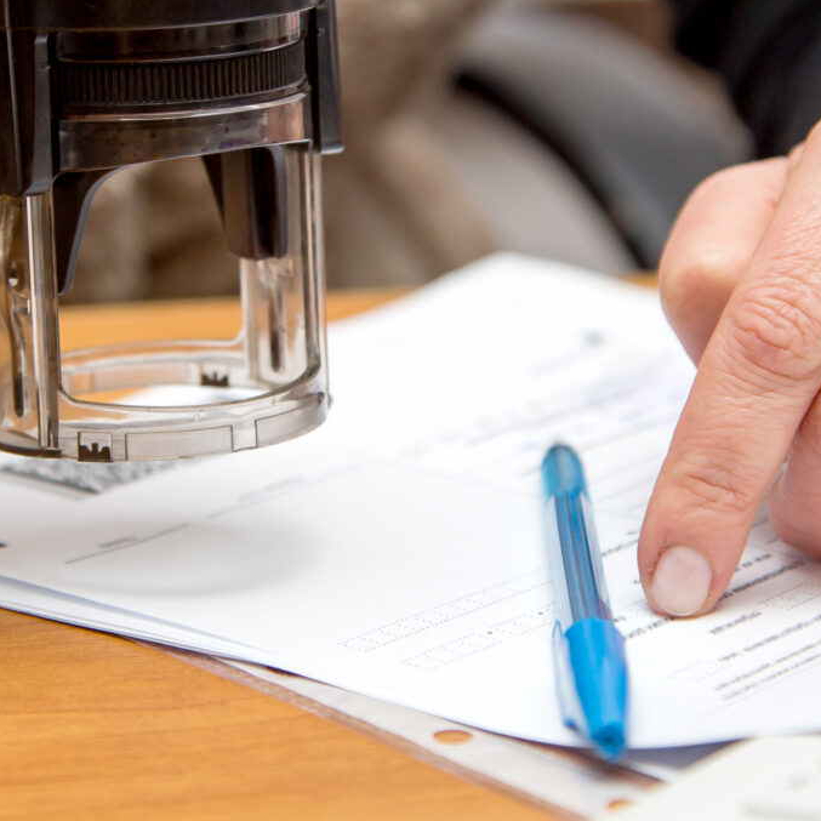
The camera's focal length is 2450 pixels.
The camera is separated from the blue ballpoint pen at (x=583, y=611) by 36.4 cm.
